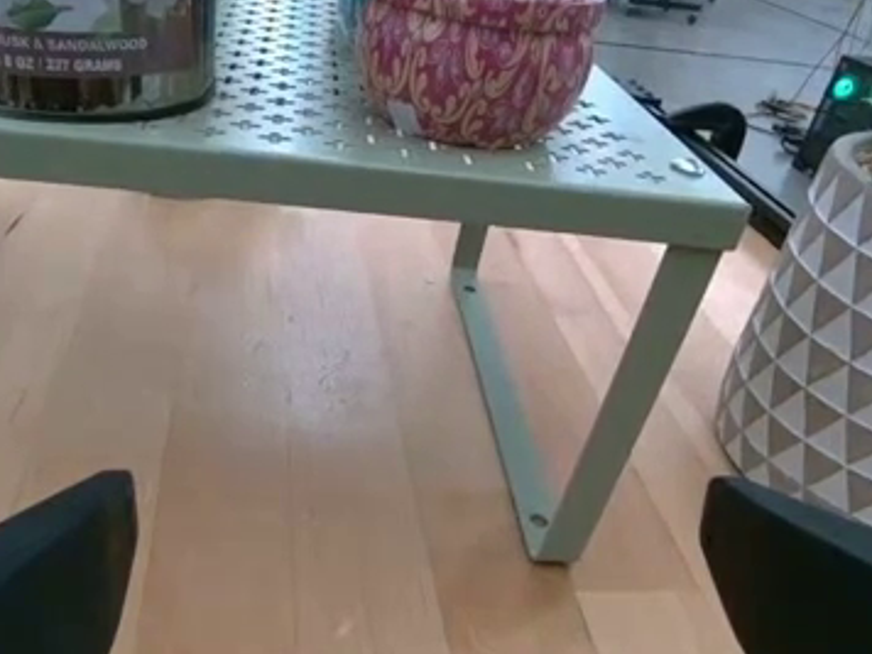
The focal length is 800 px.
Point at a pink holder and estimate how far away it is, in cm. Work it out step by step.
Pixel: (481, 23)
Edge pixels: (363, 35), (588, 67)
Size in the image = √((588 - 363)² + (67 - 35)²) = 227 px
Physical size ≈ 5.7 cm
Depth = focal length · physical size / size in the image = 800 · 5.7 / 227 = 20.1 cm
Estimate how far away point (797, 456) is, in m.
0.30
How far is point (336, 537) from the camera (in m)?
0.27
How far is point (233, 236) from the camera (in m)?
0.44
